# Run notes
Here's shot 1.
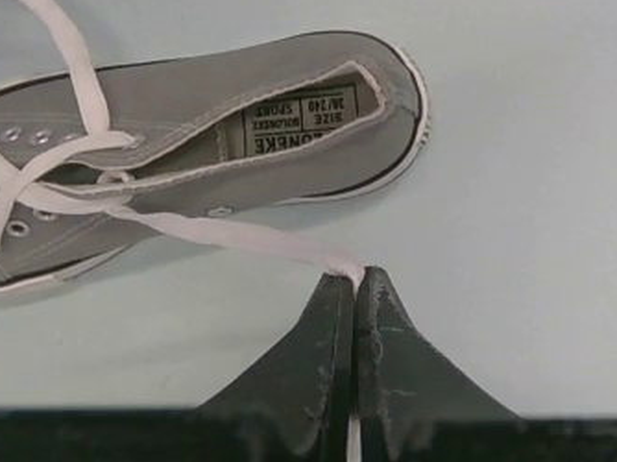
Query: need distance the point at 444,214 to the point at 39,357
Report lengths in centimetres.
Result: 20.0 cm.
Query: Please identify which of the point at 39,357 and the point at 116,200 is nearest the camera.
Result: The point at 116,200.
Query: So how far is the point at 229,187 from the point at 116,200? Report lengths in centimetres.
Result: 3.8 cm.
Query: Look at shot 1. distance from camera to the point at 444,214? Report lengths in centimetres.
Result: 29.2 cm.
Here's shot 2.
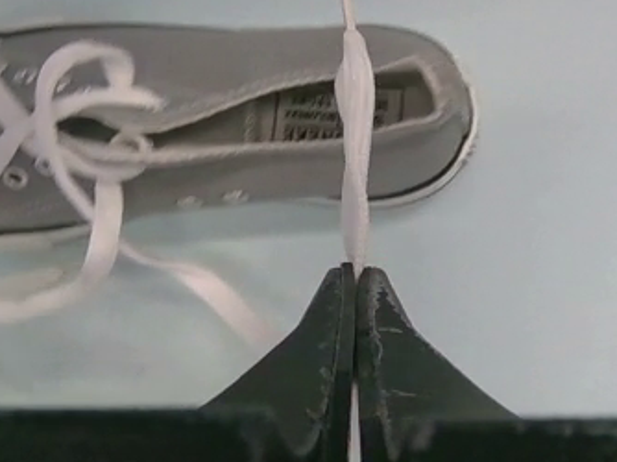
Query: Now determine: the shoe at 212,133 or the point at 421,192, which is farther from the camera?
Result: The point at 421,192.
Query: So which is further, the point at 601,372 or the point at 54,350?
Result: The point at 54,350.
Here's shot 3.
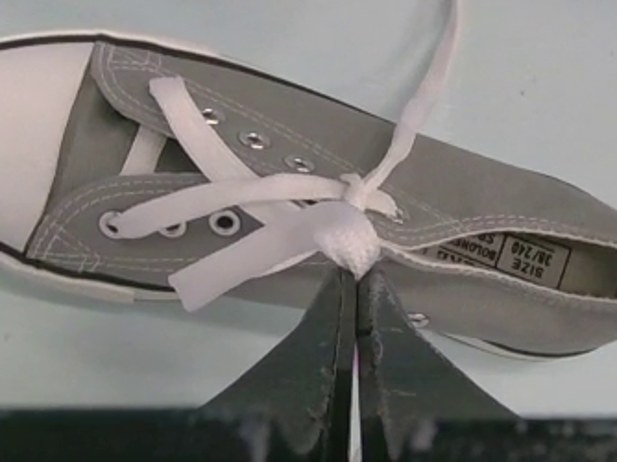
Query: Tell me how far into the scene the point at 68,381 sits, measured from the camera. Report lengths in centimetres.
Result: 26.6 cm.
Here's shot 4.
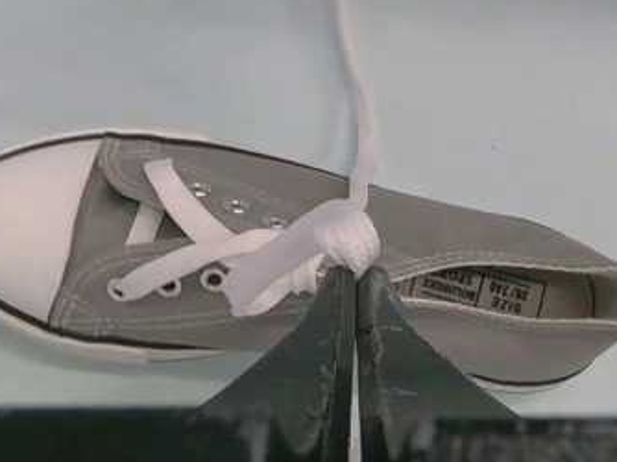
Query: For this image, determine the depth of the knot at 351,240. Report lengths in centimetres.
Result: 14.8 cm.
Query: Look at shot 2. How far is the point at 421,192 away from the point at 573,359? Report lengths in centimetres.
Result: 8.3 cm.
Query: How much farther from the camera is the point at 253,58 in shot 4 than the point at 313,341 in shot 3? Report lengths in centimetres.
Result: 22.2 cm.
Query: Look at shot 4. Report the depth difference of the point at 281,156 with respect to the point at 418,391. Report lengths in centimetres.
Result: 23.0 cm.
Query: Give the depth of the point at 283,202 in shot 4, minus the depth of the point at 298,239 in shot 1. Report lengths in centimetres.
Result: -4.3 cm.
